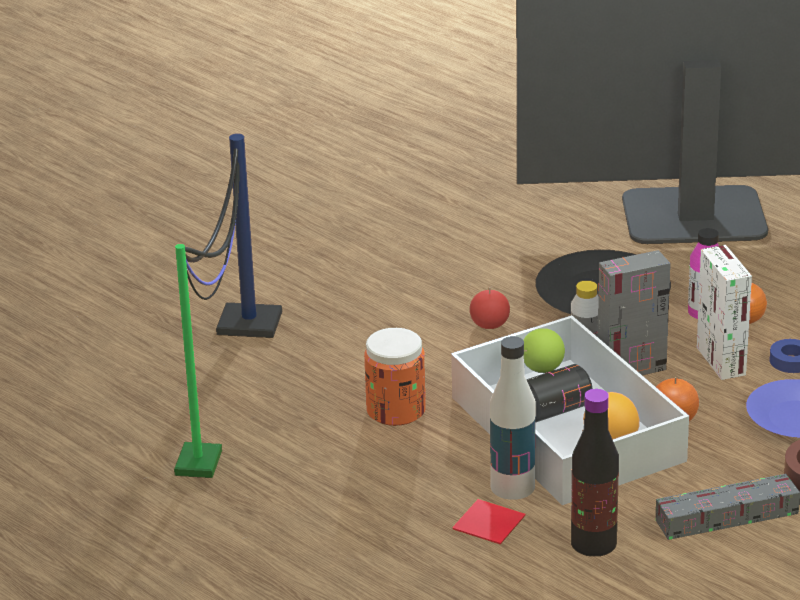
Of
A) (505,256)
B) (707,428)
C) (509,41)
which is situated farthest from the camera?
(509,41)

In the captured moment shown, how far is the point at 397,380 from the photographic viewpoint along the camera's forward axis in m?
3.320

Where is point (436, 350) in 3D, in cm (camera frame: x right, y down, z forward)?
(5.4, 7.4, 353.1)

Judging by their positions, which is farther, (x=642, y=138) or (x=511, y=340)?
(x=642, y=138)

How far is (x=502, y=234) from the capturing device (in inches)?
150.35

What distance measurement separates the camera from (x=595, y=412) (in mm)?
2999

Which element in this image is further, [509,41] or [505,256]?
[509,41]

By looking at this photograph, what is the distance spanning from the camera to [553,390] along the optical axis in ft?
10.931

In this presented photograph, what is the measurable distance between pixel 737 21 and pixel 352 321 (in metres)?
0.749

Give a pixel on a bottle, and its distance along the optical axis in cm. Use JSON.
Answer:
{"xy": [595, 481], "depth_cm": 303.6}

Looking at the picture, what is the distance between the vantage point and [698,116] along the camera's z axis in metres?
3.723

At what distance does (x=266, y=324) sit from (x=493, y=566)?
2.170 feet

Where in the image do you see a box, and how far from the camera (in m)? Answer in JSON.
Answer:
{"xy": [723, 312], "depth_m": 3.388}

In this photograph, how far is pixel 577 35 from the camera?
3.676 meters

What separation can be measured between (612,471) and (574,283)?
0.683 m

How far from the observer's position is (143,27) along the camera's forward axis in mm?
4525

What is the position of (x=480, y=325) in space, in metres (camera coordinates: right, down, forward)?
(0.120, 0.038, 3.561)

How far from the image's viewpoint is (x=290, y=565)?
3100mm

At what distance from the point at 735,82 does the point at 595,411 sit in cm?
91.1
